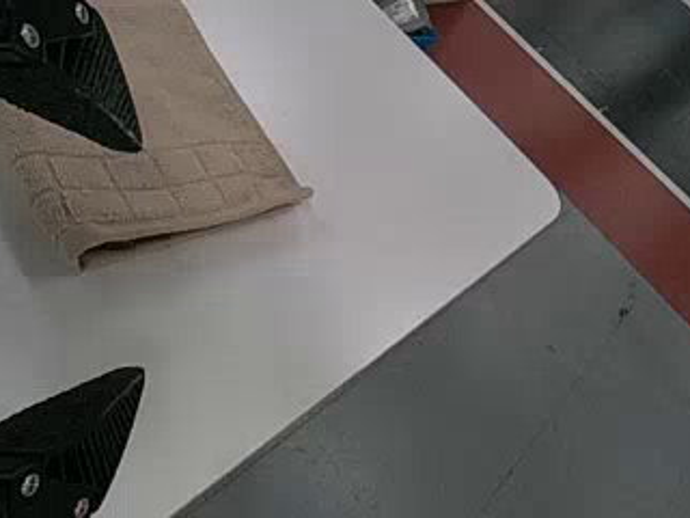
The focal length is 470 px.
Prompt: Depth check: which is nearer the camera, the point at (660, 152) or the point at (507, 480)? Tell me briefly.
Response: the point at (507, 480)

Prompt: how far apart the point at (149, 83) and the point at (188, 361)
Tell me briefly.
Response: Estimated: 22 cm.

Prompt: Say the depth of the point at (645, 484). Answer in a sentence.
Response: It's about 141 cm away.

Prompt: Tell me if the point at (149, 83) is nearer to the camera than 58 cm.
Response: Yes

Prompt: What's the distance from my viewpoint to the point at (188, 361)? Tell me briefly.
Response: Roughly 25 cm.

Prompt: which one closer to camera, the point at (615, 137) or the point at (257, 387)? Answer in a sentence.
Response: The point at (257, 387) is closer to the camera.

